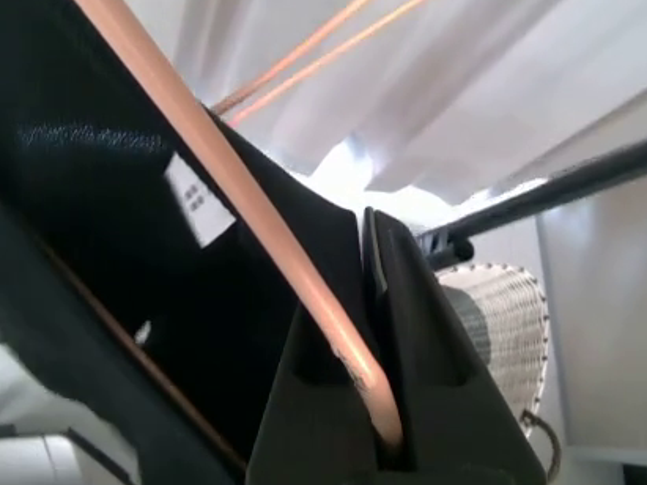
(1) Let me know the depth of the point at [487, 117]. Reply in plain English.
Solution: In this image, the depth of the point at [487, 117] is roughly 102.8 centimetres.
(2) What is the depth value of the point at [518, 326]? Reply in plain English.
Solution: The point at [518, 326] is at a depth of 93.3 centimetres.
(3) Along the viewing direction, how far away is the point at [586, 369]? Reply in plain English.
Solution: Relative to the camera, the point at [586, 369] sits at a depth of 136.1 centimetres.
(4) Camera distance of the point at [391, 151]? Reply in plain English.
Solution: From the lens, the point at [391, 151] is about 114.2 centimetres away.
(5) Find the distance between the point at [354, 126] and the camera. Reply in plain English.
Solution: In this image, the depth of the point at [354, 126] is roughly 106.6 centimetres.
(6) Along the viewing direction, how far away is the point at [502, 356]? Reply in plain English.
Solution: The estimated depth of the point at [502, 356] from the camera is 95.4 centimetres.
